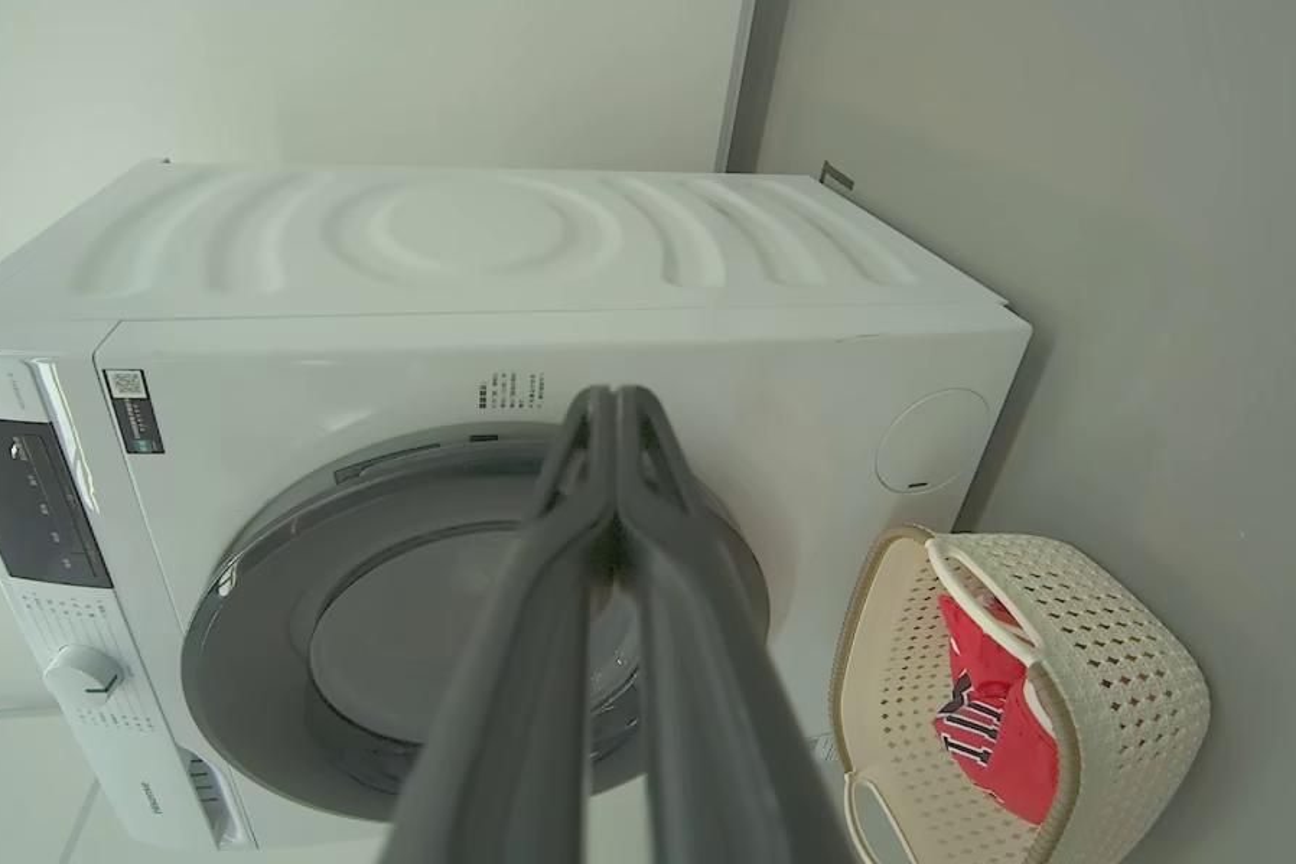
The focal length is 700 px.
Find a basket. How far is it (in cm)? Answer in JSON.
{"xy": [1119, 685], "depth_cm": 41.3}
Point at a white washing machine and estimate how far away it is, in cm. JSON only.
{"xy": [247, 385], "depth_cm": 47.1}
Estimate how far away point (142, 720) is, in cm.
62.0
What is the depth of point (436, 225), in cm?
67.1
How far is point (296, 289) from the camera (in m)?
0.520
